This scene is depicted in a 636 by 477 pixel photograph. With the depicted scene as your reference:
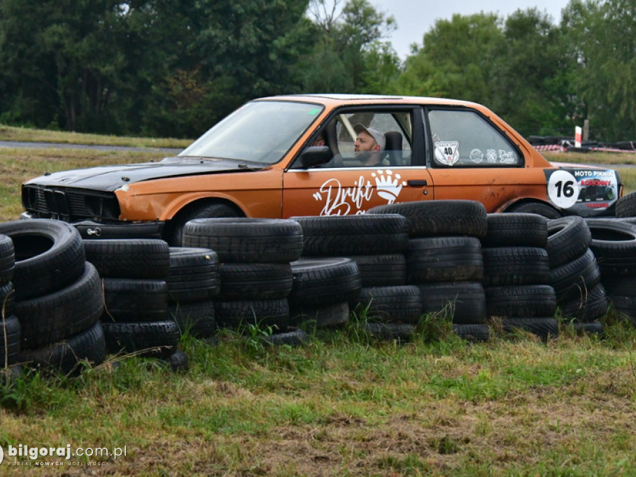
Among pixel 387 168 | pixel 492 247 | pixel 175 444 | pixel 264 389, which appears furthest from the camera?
pixel 387 168

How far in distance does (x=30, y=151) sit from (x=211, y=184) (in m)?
23.7

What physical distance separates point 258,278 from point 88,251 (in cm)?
128

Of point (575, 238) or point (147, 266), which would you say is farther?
point (575, 238)

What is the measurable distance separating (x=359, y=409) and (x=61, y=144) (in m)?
40.3

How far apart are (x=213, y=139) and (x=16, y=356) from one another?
8.36 metres

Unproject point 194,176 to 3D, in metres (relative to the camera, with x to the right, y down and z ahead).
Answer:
(-0.95, -0.48, 14.12)

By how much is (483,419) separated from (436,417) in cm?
22

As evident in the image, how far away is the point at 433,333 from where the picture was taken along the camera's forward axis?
39.6 ft

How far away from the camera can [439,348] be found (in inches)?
459

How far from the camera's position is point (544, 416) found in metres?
8.84

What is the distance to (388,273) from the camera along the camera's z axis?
39.8 feet

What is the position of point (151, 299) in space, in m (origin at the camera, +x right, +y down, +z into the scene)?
(-0.89, 0.33, 9.75)

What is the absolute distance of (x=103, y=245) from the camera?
9.85 m

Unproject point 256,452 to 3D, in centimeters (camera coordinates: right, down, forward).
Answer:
(-25, 87, 740)

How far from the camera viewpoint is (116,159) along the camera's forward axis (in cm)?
3683

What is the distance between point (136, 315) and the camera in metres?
9.69

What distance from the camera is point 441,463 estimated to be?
24.2 ft

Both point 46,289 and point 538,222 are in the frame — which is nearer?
point 46,289

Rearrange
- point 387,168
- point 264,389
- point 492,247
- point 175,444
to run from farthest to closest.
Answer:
point 387,168 > point 492,247 > point 264,389 > point 175,444

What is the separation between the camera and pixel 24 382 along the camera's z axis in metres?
8.28

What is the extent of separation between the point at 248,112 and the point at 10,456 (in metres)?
10.1

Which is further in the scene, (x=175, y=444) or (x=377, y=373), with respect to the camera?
(x=377, y=373)
